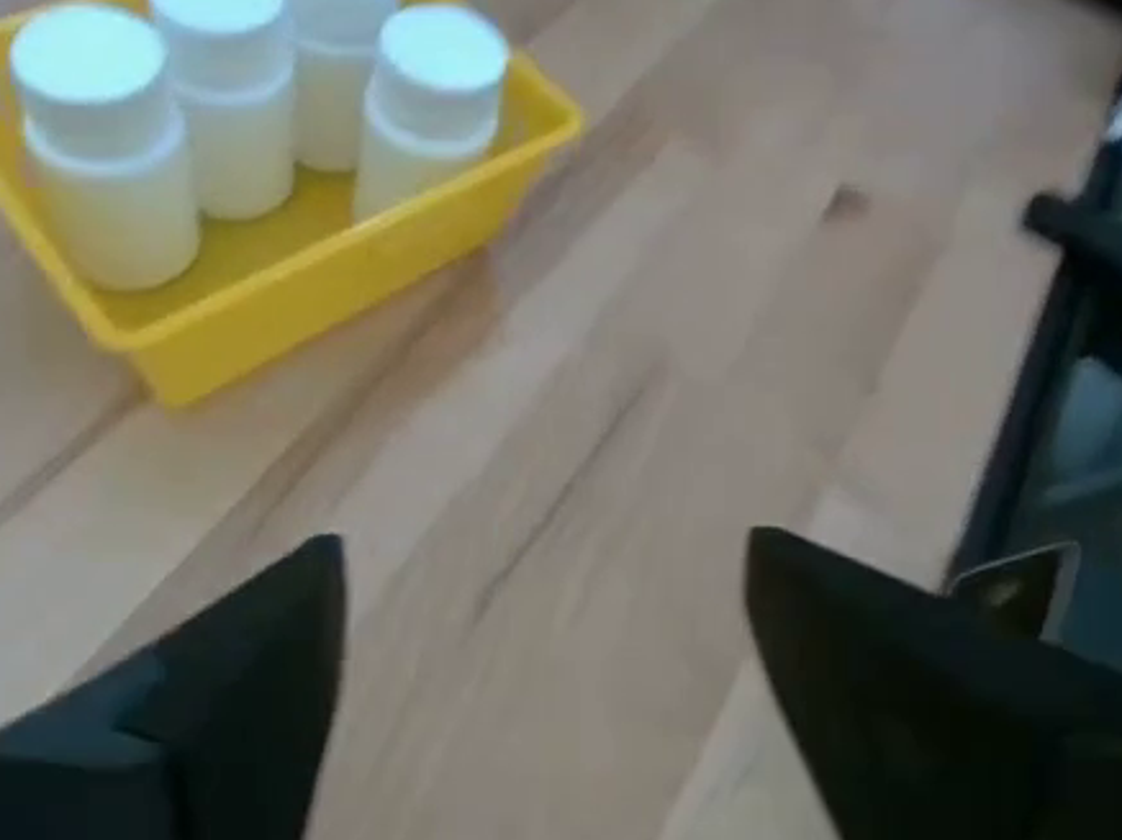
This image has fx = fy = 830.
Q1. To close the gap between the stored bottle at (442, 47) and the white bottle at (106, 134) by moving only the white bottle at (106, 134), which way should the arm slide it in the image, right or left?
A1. Right

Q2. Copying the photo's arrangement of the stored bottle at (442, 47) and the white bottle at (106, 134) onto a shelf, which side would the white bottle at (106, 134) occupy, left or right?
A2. Left

